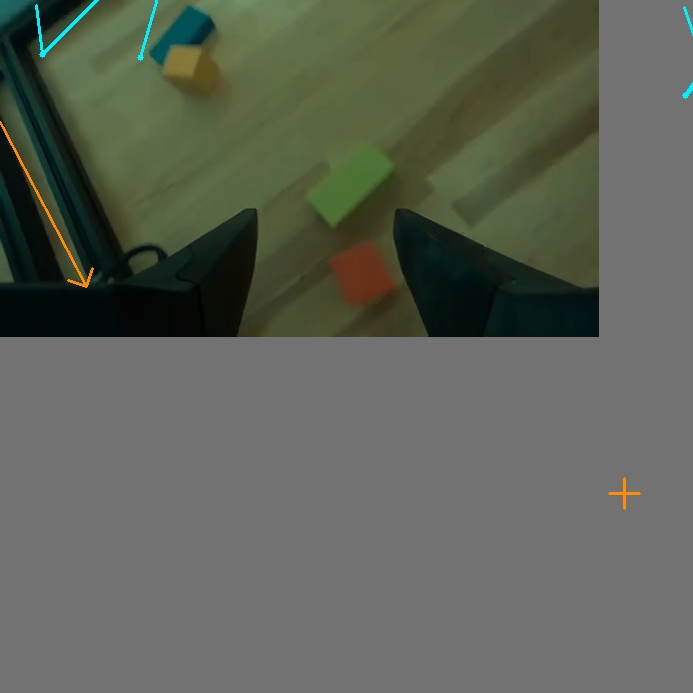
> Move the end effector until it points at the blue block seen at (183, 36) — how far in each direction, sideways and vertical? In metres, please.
0.118 left, 0.076 up
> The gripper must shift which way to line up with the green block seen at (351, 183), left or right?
right
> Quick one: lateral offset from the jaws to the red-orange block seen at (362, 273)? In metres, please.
0.027 right
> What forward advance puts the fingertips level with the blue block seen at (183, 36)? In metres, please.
0.200
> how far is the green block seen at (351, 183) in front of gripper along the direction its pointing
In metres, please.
0.099
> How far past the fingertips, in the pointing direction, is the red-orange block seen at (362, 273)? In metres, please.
0.055
